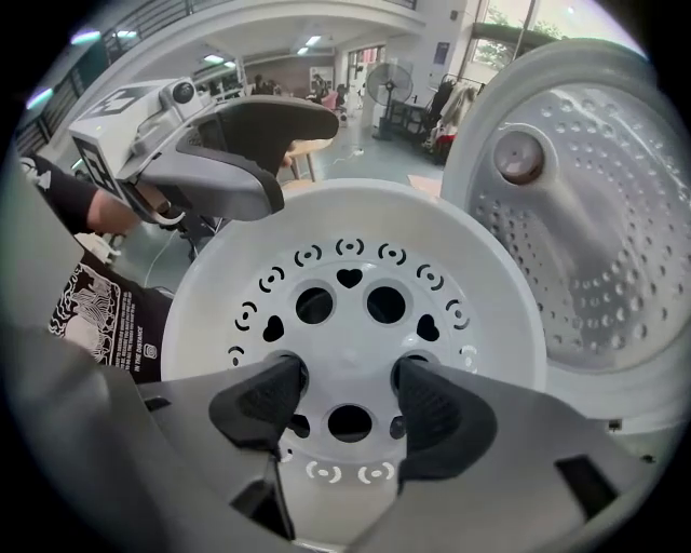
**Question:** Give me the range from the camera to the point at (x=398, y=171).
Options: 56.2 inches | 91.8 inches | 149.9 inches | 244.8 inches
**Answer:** 91.8 inches

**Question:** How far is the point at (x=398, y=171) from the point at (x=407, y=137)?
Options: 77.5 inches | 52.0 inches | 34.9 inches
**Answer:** 77.5 inches

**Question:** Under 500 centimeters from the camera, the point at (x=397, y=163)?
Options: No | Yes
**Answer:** Yes

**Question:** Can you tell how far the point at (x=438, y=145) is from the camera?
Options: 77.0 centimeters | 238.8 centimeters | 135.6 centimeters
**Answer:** 238.8 centimeters

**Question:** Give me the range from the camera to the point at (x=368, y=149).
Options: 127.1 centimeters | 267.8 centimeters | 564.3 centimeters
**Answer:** 267.8 centimeters

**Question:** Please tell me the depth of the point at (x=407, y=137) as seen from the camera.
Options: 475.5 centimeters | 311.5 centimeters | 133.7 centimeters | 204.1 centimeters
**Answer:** 311.5 centimeters

